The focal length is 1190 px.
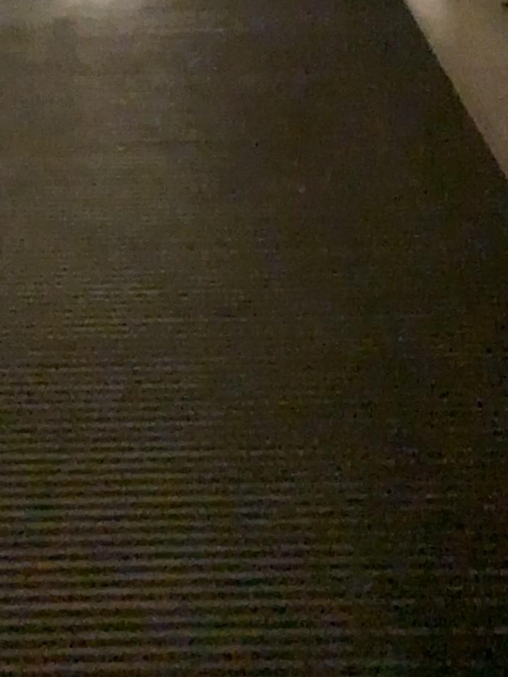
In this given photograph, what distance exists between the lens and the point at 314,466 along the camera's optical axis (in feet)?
7.42

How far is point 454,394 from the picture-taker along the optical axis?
2467 millimetres

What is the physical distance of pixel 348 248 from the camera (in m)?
2.97

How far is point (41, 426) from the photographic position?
234cm

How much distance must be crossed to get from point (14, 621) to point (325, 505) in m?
0.59

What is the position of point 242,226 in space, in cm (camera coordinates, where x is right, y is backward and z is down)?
(-3, -306, -29)

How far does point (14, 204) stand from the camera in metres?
3.15

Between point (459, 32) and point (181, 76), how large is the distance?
3.64 feet

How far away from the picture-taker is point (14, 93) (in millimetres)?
3810

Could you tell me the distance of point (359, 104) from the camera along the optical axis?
375 centimetres

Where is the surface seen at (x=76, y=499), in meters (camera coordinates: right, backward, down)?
(-0.32, -2.16, 0.29)

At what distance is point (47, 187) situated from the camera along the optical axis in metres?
3.24

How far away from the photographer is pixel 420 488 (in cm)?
221

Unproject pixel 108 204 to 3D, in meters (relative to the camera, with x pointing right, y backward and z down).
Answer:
(-0.39, -3.16, -0.36)
